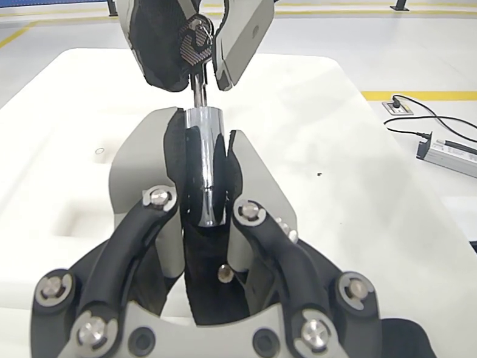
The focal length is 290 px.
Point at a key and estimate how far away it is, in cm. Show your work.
Position in the image: (197, 42)
Edges: (196, 14), (196, 65)
Apparent span = 65 - 14 = 51 px
Real span ≈ 2.4 cm
Distance = focal length · real span / apparent span = 290 · 2.4 / 51 = 13.6 cm
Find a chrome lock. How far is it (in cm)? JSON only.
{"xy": [203, 164], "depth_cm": 11.1}
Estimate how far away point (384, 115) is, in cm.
147.5
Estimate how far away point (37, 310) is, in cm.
6.7
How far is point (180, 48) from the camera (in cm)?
13.8
